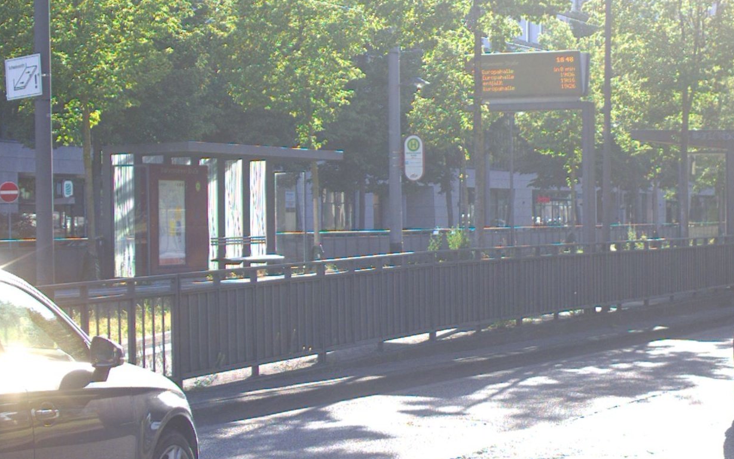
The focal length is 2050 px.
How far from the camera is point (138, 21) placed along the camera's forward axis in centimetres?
3926

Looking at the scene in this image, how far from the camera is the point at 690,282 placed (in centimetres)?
3087

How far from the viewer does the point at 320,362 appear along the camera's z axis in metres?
19.3

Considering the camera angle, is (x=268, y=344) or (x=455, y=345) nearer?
(x=268, y=344)

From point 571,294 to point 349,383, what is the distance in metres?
8.38

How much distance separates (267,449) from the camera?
14.1 m

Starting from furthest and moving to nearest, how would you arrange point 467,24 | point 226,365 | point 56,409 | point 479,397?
point 467,24 → point 479,397 → point 226,365 → point 56,409

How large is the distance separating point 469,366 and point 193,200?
873 inches

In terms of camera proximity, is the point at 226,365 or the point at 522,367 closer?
the point at 226,365

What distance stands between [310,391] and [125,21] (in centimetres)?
2140

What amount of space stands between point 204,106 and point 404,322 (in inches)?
1603

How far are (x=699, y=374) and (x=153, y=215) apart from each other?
69.6ft

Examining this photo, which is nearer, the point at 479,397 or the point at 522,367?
the point at 479,397

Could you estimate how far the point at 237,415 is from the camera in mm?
15811

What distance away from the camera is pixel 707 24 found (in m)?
34.3

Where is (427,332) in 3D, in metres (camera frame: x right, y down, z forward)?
(0.63, 1.06, 21.24)

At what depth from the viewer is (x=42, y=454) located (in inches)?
307

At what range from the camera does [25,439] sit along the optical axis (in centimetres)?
766

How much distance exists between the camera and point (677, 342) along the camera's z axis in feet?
88.3

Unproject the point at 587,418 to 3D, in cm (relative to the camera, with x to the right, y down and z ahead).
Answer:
(180, 153, 1666)

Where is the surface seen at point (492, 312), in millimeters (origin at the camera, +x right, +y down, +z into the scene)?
(1410, 919, 23002)

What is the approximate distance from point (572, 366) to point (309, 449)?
29.0 ft

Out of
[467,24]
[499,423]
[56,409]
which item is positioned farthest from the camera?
[467,24]
